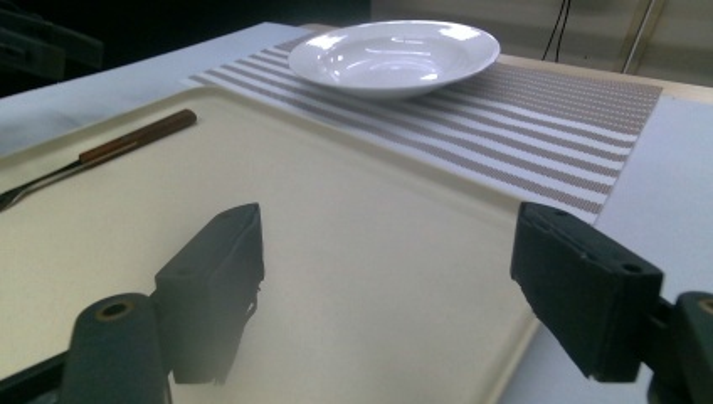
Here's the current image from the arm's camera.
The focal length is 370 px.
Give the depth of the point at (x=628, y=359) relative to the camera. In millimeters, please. 68 mm
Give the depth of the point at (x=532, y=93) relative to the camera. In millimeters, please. 349 mm
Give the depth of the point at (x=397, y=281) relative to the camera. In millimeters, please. 182 mm
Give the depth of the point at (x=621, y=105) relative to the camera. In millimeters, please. 319 mm
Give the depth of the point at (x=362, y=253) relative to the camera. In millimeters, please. 198 mm
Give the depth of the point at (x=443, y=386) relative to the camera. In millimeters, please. 139 mm
